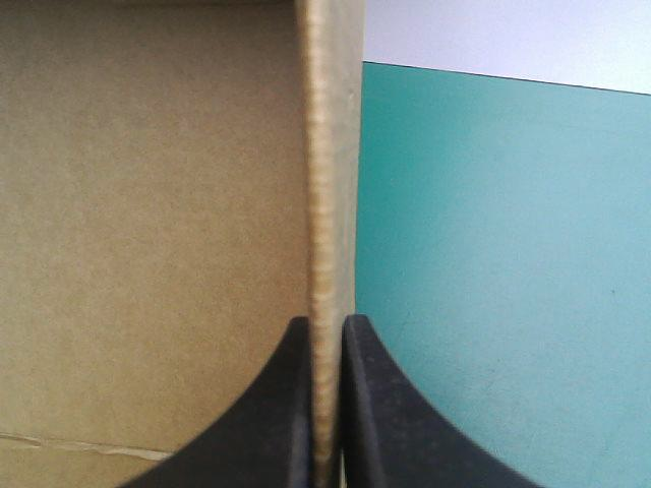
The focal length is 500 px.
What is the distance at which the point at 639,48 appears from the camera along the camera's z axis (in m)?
0.536

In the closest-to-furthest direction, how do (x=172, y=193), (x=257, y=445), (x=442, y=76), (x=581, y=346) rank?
(x=257, y=445) → (x=172, y=193) → (x=581, y=346) → (x=442, y=76)

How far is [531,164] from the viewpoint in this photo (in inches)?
19.53

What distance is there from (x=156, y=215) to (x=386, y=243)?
1.087 ft

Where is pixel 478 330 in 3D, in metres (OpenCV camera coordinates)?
(0.130, 0.093, 0.426)

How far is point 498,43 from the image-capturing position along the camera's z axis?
0.586 metres

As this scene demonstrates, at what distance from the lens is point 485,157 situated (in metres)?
0.512

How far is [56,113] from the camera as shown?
0.585 ft

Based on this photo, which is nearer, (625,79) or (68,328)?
(68,328)

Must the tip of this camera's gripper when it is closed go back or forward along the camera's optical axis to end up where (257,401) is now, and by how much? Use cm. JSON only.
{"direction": "back", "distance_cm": 4.1}

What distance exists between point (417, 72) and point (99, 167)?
482 millimetres

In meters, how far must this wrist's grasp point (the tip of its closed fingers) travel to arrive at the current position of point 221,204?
0.077

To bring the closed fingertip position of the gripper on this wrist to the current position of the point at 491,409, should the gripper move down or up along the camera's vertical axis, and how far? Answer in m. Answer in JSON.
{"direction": "down", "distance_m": 0.115}

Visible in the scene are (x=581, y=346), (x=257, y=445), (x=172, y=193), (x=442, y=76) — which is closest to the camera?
(x=257, y=445)

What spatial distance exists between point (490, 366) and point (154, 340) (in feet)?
1.003

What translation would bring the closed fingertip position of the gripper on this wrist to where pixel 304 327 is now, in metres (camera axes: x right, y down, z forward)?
(-0.006, -0.009, -0.013)

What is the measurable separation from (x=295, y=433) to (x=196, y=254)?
11.9 cm

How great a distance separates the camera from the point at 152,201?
179 mm

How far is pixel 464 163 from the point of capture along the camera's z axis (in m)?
0.515

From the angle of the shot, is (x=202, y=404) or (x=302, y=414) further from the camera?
(x=202, y=404)

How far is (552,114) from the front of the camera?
20.52 inches

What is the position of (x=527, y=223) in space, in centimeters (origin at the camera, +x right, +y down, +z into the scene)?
(18.6, 0.3, 46.4)

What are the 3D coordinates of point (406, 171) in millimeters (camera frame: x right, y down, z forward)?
(86, -51, 526)

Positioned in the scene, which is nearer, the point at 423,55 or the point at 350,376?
the point at 350,376

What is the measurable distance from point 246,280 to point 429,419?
11.4 cm

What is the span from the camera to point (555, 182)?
18.87 inches

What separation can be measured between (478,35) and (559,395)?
412 mm
